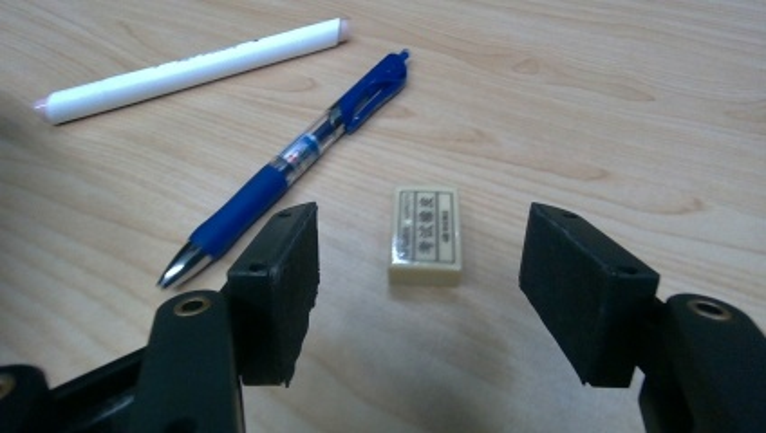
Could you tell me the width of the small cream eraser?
Roughly 0.021 m
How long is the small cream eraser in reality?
Roughly 0.033 m
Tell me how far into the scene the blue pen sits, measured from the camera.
Roughly 0.174 m
